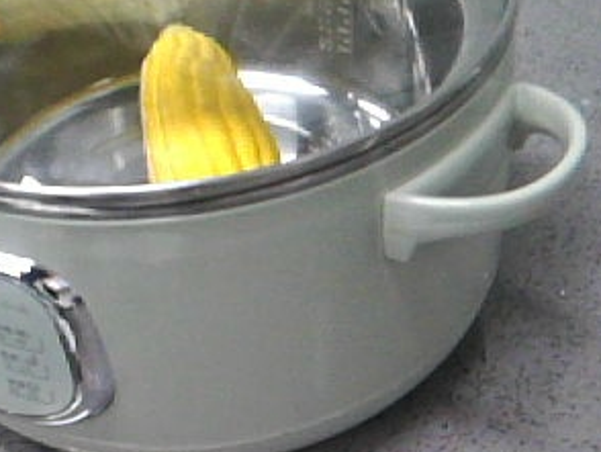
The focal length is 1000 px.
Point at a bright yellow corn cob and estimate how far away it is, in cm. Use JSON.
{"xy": [203, 123], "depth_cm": 37.2}
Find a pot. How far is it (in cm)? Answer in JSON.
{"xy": [229, 318], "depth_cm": 30.2}
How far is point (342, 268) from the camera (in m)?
0.302
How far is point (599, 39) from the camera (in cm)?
55.9
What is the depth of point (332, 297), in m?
0.308
